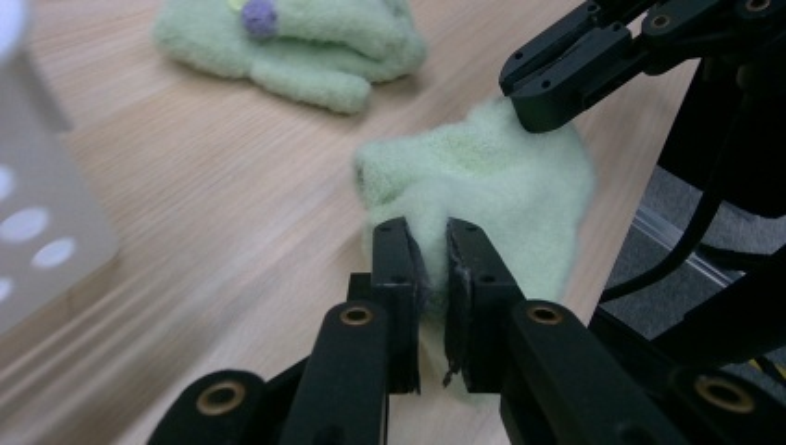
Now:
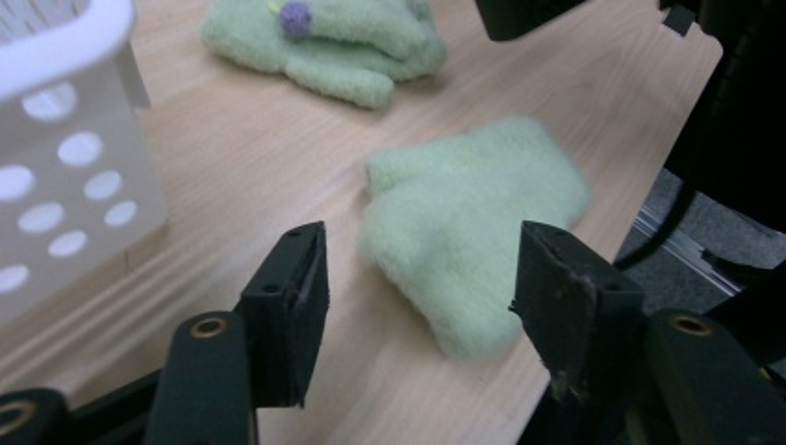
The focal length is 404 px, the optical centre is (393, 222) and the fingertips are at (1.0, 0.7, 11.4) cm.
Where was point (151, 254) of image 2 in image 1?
[99, 294]
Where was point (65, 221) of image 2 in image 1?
out of view
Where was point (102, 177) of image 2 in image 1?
[22, 215]
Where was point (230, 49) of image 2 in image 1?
[187, 53]
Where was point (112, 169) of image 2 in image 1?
[33, 205]
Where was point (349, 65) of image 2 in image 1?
[321, 67]
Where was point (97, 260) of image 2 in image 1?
[33, 305]
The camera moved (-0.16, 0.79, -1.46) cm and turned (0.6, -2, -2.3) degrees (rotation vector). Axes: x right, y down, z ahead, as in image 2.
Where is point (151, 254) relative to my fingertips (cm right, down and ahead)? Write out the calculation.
Same point in image 1: (99, 294)
Lens distortion: small
Corrected for the turn = (99, 294) rotated by (-0.6, 2, 2.3) degrees = (117, 285)
Parallax in x = 117 - 151 = -34 px
Pixels from centre = 117 - 393 = -276 px
Depth = (focal length * move right - pixels from centre * move ahead) / parallax = (404 * (-0.16) - (-276) * (-1.46)) / (-34) = (-64.64 - 402.96) / (-34) = -467.6 / (-34) = 13.8 cm
Right of the camera = (x - centre x) * depth / focal length = (151 - 393) * 13.8 / 404 = -8.3 cm
Down from the camera = (y - centre y) * depth / focal length = (254 - 222) * 13.8 / 404 = 1.1 cm
Offset = (right, down, depth) - fingertips = (-8.3, 1.1, 13.8) - (1.0, 0.7, 11.4) = (-9.3, 0.4, 2.4) cm
Between the fingers? no
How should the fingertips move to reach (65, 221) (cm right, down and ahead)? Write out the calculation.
Same point in image 1: out of view, so can't triangulate
Depth by eye: about 10.4 cm
Right of the camera = (x - centre x) * depth / focal length = (65 - 393) * 10.4 / 404 = -8.4 cm
Down from the camera = (y - centre y) * depth / focal length = (221 - 222) * 10.4 / 404 = 0.0 cm
Offset = (right, down, depth) - fingertips = (-8.4, 0.0, 10.4) - (1.0, 0.7, 11.4) = (-9.4, -0.7, -1.0) cm
Between the fingers? no
